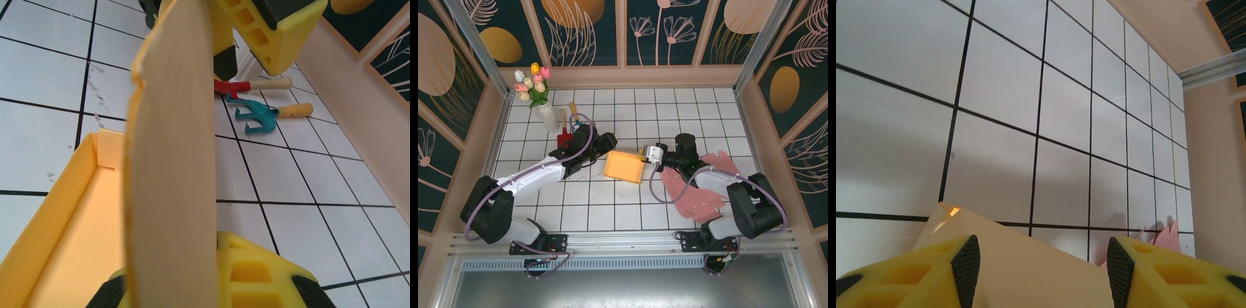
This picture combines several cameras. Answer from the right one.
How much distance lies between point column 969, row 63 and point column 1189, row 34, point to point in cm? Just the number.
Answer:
55.5
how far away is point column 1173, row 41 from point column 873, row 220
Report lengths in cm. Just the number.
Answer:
67.9
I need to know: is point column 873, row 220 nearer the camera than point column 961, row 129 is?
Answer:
yes
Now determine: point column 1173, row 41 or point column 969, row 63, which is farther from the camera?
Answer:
point column 1173, row 41
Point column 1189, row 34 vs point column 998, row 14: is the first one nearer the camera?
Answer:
no
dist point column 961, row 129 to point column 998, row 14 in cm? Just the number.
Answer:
14.3
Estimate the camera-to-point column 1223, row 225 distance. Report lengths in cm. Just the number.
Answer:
58.6
